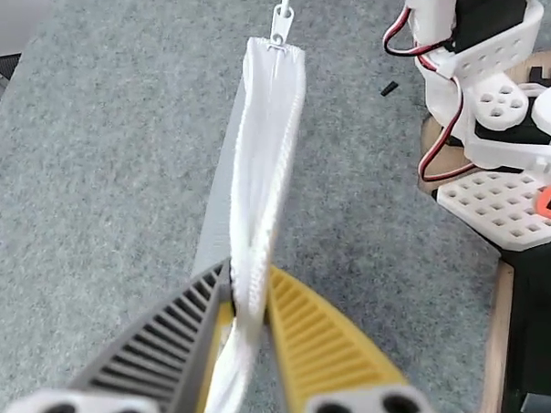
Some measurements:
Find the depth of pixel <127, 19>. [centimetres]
48.7
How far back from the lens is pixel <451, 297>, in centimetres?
26.0
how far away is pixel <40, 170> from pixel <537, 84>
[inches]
18.1
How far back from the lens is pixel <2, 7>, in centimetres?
108.3
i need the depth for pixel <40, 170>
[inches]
17.4
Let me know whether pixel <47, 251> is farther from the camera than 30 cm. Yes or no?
yes
